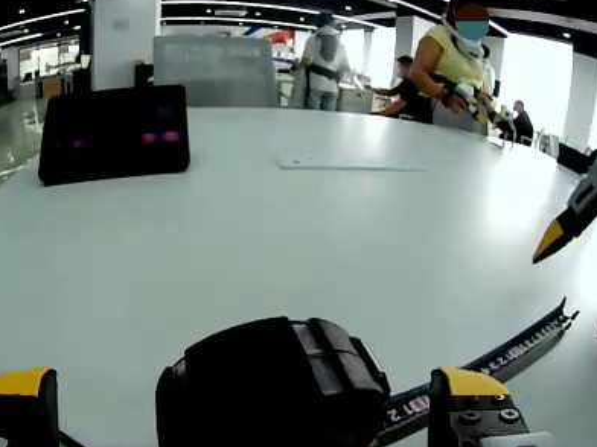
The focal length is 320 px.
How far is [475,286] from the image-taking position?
0.917 ft

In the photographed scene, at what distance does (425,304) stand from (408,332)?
4.0 cm

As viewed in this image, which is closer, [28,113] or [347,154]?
[347,154]

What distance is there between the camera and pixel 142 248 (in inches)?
10.54

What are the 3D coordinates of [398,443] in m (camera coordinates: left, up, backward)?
(-0.059, -0.118, -0.141)

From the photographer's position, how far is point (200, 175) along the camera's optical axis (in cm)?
43.9

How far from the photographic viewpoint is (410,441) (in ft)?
0.464

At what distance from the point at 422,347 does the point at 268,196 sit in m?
0.260

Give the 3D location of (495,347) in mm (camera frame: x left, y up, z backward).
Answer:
(-161, -96, -209)

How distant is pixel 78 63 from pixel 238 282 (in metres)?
5.604

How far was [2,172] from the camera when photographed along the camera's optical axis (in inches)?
93.71

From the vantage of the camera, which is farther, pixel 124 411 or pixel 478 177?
pixel 478 177

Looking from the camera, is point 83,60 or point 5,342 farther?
point 83,60

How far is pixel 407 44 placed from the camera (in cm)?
537.4

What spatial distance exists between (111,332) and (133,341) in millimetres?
18

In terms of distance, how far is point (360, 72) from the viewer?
5899 millimetres

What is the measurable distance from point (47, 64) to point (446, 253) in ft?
20.299

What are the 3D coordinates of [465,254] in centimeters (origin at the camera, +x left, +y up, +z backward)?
(-19.2, -3.4, -33.4)

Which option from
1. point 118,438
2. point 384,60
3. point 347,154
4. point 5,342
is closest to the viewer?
point 118,438

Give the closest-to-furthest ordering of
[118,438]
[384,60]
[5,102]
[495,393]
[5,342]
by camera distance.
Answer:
[495,393] < [118,438] < [5,342] < [5,102] < [384,60]

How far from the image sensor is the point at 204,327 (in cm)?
20.1

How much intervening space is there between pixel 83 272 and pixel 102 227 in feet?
0.258

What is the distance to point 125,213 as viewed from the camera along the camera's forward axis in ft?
1.050
